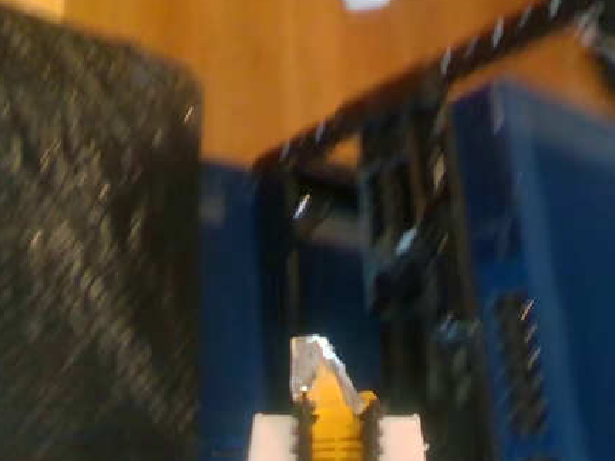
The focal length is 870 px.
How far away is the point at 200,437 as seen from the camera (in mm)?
635

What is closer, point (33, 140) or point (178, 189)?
point (33, 140)

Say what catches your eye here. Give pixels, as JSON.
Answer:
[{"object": "clear plug", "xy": [315, 363]}, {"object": "yellow cable", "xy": [336, 451]}]

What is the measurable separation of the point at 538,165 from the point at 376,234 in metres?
0.123

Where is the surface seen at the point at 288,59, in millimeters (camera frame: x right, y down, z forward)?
(-48, -430, 2188)

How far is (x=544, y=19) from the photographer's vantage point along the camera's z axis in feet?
1.745

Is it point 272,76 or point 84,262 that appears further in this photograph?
point 272,76

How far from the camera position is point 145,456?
22.24 inches

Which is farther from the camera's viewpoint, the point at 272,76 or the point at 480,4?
the point at 480,4

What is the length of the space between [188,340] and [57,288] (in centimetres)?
10.2

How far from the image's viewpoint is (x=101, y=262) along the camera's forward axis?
572 millimetres

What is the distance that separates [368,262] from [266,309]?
0.135 meters

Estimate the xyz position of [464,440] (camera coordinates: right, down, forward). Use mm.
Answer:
(94, 126, 515)

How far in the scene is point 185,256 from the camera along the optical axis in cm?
61.9

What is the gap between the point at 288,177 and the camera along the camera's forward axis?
723 millimetres

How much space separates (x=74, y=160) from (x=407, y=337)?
24.5 centimetres

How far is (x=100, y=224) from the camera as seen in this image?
577mm

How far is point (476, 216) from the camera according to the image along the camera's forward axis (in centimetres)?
53.6
